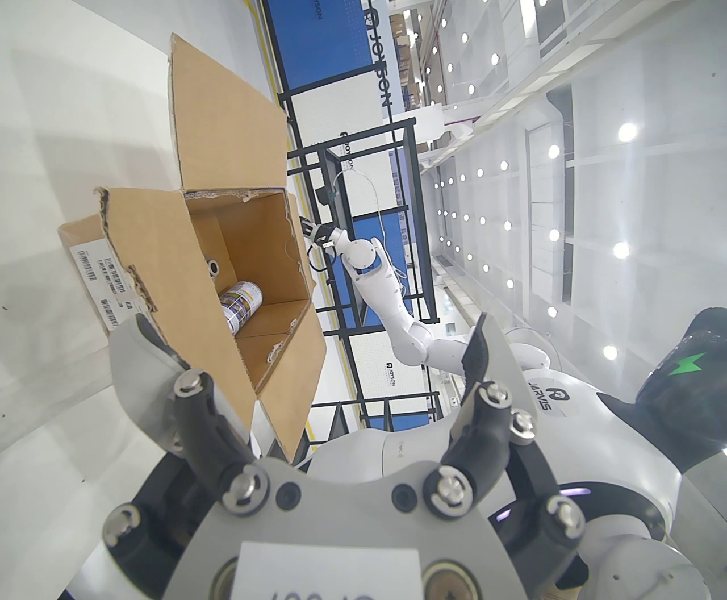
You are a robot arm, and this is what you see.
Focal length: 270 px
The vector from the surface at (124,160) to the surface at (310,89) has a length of 3.25 m.
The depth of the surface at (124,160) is 0.35 m.
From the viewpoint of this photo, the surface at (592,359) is 4.22 m away.
